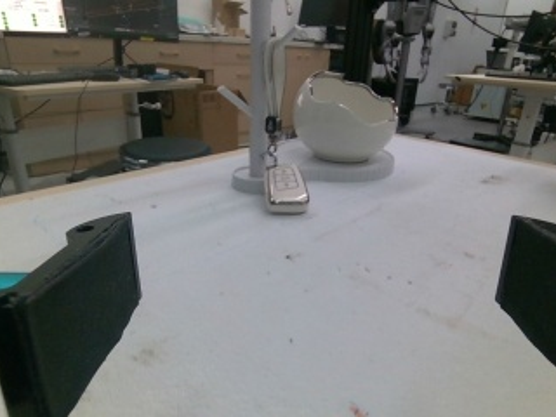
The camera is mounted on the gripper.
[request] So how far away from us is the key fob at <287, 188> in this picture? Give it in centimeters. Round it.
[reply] 38
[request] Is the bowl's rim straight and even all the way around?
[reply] No, its rim is wavy and uneven.
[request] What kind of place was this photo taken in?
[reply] It looks like a lab or workshop with desks, monitors and equipment.
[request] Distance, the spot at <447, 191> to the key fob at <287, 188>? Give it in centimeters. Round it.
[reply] 22
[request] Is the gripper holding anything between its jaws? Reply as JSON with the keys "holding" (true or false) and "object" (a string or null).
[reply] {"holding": false, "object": null}
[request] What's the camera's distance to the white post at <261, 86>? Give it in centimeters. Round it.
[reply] 38
